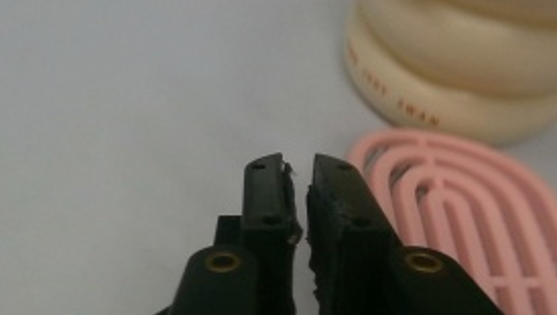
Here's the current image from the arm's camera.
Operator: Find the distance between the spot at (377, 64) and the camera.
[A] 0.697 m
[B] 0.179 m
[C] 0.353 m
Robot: [B]
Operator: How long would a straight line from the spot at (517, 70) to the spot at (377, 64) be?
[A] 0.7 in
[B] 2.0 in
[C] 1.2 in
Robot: [B]
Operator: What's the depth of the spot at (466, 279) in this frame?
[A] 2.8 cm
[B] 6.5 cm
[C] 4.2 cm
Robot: [B]
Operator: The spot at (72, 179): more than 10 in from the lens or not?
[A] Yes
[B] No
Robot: [B]
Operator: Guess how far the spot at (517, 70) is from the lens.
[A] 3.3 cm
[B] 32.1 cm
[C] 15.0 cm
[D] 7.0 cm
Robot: [C]
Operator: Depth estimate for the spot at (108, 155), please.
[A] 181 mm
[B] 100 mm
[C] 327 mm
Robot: [A]
